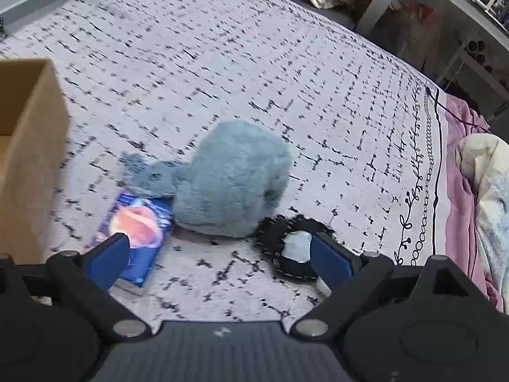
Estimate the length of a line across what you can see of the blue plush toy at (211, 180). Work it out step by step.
Physical size ~ 7.3 cm
Edges: (200, 145), (229, 236)
Apparent size = sqrt((229 - 200)**2 + (236 - 145)**2) = 96 px
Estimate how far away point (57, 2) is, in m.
1.30
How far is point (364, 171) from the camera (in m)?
0.32
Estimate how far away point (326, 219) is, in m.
0.27
